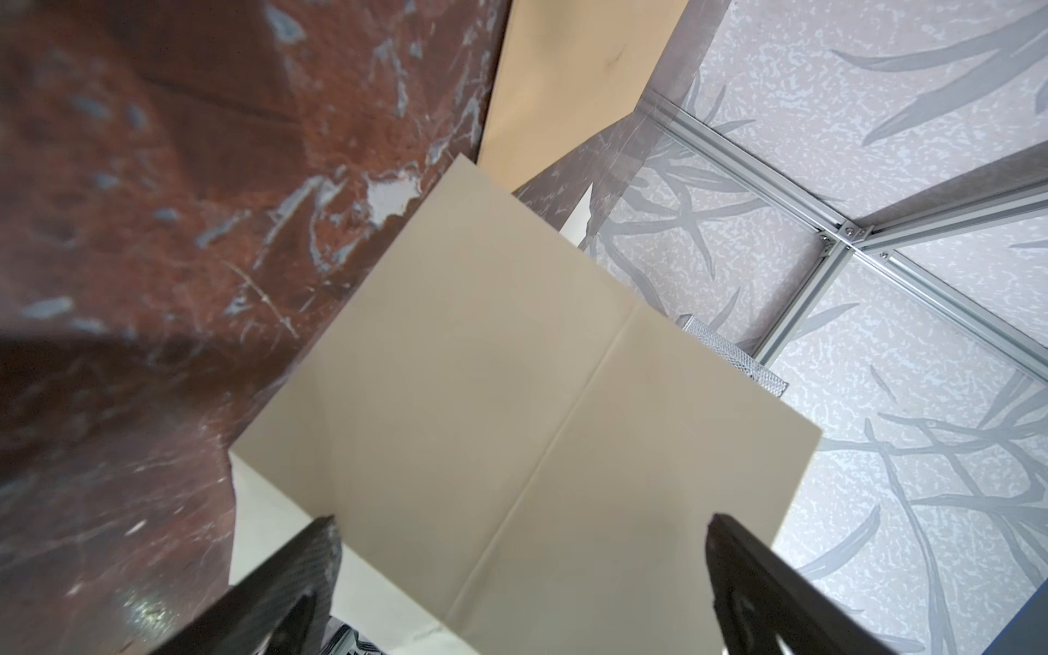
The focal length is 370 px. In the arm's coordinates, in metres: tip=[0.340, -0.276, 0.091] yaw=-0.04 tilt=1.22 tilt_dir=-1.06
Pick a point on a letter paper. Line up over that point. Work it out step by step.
Letter paper: pixel (510, 408)
Going straight down, the gripper lands at: (380, 419)
Gap right in the picture ≈ 0.022 m
Gap up in the picture ≈ -0.007 m, ignoring height (the point only appears above the landing spot because of the viewpoint)
Picture right, in the arm's axes = (cos(yaw), sin(yaw)) = (cos(-0.04), sin(-0.04)) = (0.999, -0.040)
Picture up, in the arm's axes = (-sin(yaw), cos(yaw)) = (0.040, 0.999)
Move = gap right × picture right + gap up × picture up = 0.022 × (0.999, -0.040) + (-0.007) × (0.040, 0.999) = (0.022, -0.008) m
New position = tip + move = (0.340, -0.276) + (0.022, -0.008) = (0.362, -0.284) m
Distance to move = √(0.022² + (-0.008)²) = 0.023 m
Lined up before moving (within 0.02 m)? 0.023 ≥ 0.02, so no
